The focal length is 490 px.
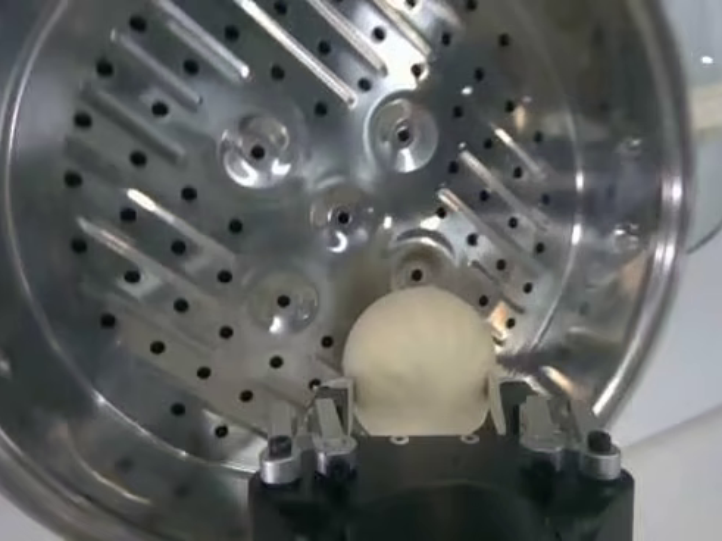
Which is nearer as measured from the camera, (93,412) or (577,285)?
(93,412)

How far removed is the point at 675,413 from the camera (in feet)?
1.751

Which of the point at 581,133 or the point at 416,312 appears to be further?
the point at 581,133

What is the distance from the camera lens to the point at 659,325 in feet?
0.736

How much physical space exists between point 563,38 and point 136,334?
0.841 feet

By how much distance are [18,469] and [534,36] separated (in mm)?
288

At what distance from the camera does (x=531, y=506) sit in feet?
0.422

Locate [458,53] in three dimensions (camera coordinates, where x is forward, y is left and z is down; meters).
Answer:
(0.243, -0.049, -0.109)

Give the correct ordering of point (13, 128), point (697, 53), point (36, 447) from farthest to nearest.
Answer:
point (697, 53) > point (13, 128) > point (36, 447)

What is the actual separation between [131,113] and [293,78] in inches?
2.79

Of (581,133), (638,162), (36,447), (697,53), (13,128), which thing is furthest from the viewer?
(697,53)

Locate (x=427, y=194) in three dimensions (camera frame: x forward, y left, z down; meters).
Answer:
(0.253, -0.035, -0.040)

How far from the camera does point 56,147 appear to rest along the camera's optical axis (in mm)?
210

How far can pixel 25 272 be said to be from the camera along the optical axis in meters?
0.213

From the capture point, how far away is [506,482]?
0.451 ft

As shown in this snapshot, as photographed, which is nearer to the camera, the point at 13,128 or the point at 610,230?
the point at 13,128

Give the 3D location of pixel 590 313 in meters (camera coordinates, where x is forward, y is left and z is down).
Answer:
(0.253, -0.125, 0.024)

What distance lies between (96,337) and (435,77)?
205 millimetres

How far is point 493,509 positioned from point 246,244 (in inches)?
6.43

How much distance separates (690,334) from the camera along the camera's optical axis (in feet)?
1.691

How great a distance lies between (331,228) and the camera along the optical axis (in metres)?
0.246

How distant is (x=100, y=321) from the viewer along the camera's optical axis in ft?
0.763

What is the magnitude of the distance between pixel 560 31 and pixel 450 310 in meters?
0.152
